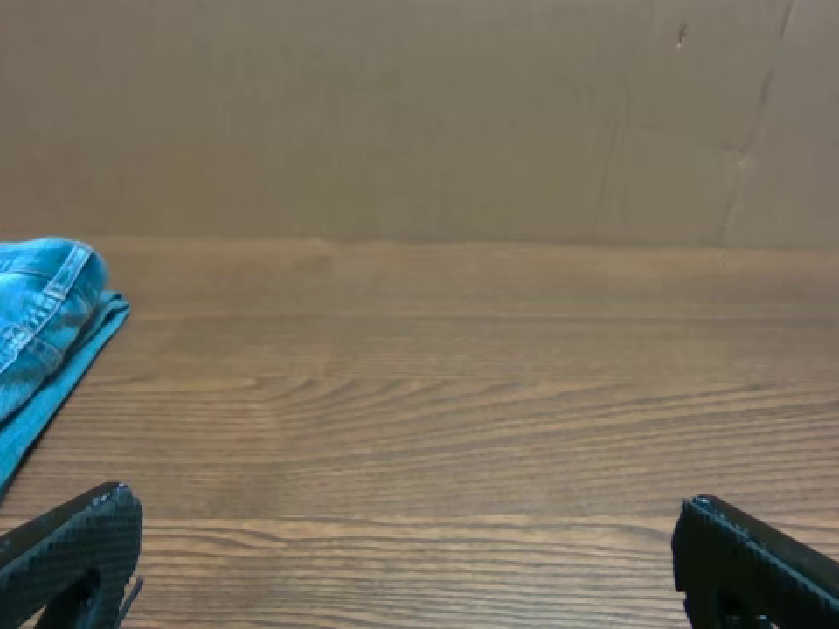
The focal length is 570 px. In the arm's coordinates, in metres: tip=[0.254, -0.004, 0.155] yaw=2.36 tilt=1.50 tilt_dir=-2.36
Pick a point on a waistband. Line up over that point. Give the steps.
Waistband: at (63, 261)
Spot straight below the gripper: below the picture
Error right in the picture ≈ -0.233 m
Error up in the picture ≈ 0.287 m
Picture right, in the arm's axes = (cos(yaw), sin(yaw)) = (cos(2.36), sin(2.36)) = (-0.710, 0.704)
Picture up, in the arm's axes = (-sin(yaw), cos(yaw)) = (-0.704, -0.710)
Move = error right * picture right + error up * picture up = -0.233 * (-0.710, 0.704) + 0.287 * (-0.704, -0.710) = (-0.037, -0.368) m
New position = tip + move = (0.254, -0.004) + (-0.037, -0.368) = (0.217, -0.372) m
Length of the move = sqrt((-0.037)^2 + (-0.368)^2) = 0.370 m
Lined up before moving (within 0.02 m)? 0.370 >= 0.02, so no
